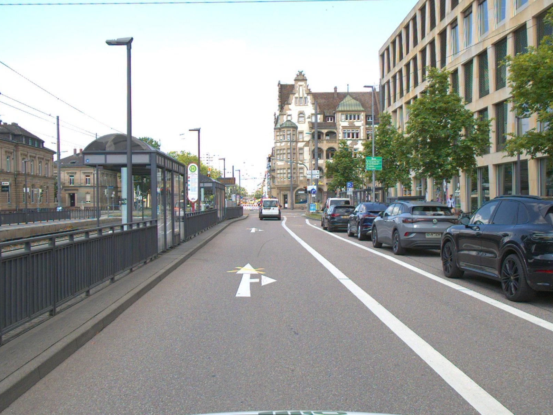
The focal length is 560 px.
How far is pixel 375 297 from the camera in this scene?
9127 millimetres

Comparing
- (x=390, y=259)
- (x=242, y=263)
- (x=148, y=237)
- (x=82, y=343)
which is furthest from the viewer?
(x=390, y=259)

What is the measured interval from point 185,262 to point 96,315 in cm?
727

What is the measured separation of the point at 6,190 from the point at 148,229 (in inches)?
2952

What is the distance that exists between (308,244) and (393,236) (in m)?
3.85

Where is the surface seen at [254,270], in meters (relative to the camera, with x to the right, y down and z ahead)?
(-0.49, 1.35, 12.49)

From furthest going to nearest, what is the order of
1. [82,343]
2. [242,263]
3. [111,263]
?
[242,263] > [111,263] > [82,343]

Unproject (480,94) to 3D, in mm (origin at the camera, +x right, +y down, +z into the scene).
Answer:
(14034, -7423, 38521)

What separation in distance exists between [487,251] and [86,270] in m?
7.03

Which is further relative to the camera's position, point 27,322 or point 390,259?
point 390,259

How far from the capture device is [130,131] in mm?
11751

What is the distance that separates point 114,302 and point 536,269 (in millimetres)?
6228

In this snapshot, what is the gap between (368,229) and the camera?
913 inches

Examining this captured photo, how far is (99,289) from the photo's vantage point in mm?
8915

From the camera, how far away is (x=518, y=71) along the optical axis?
1539 centimetres

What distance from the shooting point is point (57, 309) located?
267 inches

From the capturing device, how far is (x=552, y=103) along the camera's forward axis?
14014 millimetres

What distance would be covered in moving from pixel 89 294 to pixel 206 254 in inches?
320

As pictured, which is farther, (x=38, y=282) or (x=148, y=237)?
(x=148, y=237)

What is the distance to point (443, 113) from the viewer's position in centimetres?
2842

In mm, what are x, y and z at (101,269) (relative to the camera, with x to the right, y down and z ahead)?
(-2758, 936, 8773)

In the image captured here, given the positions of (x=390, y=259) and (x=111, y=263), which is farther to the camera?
(x=390, y=259)

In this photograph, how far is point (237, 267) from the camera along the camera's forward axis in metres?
13.2
